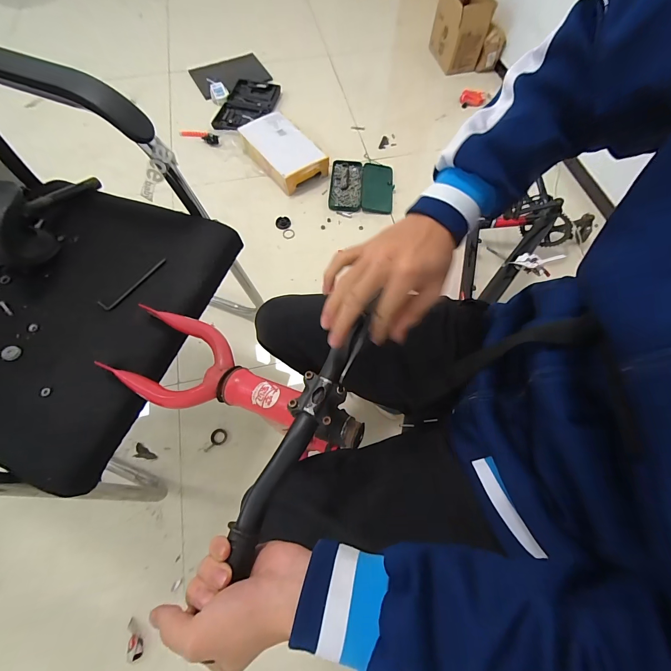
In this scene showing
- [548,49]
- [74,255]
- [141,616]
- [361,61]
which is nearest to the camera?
[548,49]

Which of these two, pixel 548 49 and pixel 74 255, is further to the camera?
pixel 74 255

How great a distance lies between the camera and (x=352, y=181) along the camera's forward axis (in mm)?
1262

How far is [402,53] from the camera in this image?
1731mm

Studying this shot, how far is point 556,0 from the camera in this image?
1446 millimetres

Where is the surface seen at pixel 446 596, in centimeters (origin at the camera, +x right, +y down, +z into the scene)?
(7.4, 17.4, 21.5)

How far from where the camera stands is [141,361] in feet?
1.59

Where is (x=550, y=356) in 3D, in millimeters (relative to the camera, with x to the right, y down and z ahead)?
(210, 21, 314)

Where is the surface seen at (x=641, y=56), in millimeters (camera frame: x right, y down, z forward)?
(226, -206, 237)

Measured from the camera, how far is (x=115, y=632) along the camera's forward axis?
71.0 centimetres

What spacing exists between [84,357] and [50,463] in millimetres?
149

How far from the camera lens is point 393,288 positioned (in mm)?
284

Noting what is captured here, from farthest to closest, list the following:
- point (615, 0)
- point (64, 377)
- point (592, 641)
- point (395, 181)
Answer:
1. point (395, 181)
2. point (64, 377)
3. point (615, 0)
4. point (592, 641)

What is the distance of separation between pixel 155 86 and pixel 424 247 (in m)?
1.69

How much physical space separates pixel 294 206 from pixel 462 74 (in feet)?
3.82

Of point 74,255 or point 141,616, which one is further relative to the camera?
point 141,616

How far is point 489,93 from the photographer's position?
4.976 feet

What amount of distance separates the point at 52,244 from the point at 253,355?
2.646ft

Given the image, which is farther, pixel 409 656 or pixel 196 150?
pixel 196 150

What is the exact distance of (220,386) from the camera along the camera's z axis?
393mm

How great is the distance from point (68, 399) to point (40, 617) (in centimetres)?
67.0

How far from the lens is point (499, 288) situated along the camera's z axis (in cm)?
101.5

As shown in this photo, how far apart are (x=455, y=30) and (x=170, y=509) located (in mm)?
2161
